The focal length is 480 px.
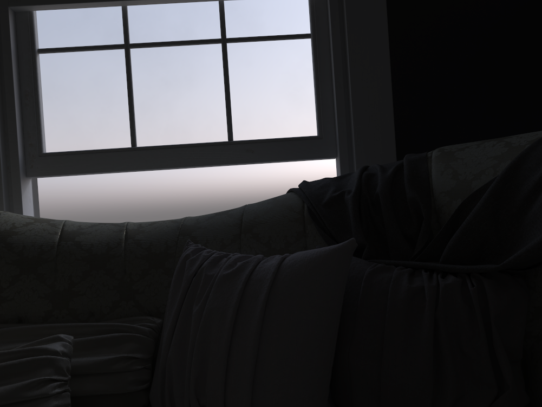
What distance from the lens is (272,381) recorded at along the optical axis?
1047 millimetres

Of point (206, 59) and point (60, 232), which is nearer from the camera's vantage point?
point (60, 232)

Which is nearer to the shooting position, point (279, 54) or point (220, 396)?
point (220, 396)

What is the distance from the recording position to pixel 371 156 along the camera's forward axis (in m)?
2.05

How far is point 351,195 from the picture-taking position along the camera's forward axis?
1.45 meters

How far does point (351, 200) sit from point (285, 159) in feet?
2.42

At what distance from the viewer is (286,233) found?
4.89 feet

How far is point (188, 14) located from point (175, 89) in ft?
1.11

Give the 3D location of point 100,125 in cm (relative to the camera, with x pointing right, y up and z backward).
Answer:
(-75, 34, -213)

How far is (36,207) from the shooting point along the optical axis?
245 centimetres

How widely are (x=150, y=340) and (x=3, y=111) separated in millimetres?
1336

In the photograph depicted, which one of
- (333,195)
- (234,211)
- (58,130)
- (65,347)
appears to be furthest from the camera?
(58,130)

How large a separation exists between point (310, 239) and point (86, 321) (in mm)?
719

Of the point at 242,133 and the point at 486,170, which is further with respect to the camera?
the point at 242,133

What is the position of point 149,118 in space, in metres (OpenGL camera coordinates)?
(-0.54, 0.38, -2.14)

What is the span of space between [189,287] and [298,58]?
130 cm

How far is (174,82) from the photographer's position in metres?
2.15

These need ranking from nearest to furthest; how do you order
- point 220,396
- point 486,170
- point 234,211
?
1. point 220,396
2. point 486,170
3. point 234,211

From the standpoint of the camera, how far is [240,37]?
7.08 ft

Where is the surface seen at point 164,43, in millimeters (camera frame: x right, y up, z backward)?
(-472, 706, -2143)

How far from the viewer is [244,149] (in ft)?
6.96

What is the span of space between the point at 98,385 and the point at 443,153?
1160 mm

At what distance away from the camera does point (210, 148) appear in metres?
2.12
